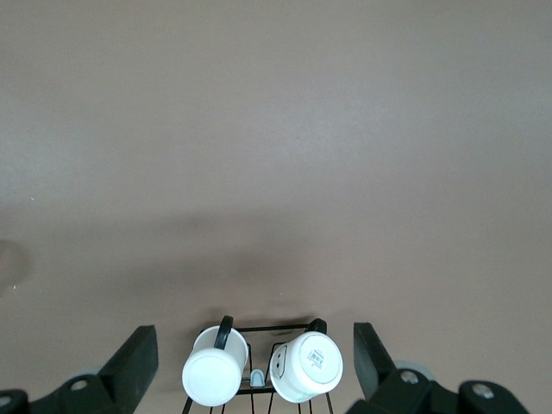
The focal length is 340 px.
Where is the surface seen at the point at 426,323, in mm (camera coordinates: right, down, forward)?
(284, 221, 634)

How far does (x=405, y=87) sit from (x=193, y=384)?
0.58 meters

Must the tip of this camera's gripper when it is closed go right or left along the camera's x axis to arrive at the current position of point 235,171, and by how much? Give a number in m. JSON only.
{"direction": "left", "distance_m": 0.065}

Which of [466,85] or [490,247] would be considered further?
[490,247]

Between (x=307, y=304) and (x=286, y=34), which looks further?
(x=307, y=304)

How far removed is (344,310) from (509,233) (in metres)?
0.34

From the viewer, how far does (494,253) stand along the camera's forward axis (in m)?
0.62

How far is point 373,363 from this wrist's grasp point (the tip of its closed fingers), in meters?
0.07

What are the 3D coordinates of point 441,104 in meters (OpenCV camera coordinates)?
(0.284, -0.181, 0.578)

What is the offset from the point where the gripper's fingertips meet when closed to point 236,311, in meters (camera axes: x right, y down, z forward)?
(-0.067, 0.135, 0.463)

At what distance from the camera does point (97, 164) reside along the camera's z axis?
58.5 cm

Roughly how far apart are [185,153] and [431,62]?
1.485ft

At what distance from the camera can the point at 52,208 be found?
0.59 m

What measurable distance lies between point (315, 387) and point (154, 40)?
602 millimetres

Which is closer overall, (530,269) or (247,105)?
(247,105)

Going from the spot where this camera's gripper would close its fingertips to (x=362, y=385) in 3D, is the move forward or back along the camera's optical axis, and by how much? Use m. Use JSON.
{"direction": "back", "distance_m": 0.029}

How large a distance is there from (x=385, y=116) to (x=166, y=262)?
0.47m

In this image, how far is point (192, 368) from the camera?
1.560 feet

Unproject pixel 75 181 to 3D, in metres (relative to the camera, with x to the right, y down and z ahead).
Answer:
(-0.360, -0.048, 0.589)

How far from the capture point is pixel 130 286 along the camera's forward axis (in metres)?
0.62

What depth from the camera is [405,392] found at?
9.7 cm

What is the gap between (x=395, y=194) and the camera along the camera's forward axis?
59.9 centimetres

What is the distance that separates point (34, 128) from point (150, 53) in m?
0.24

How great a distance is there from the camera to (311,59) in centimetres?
56.5

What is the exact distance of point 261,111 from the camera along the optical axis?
57.6cm
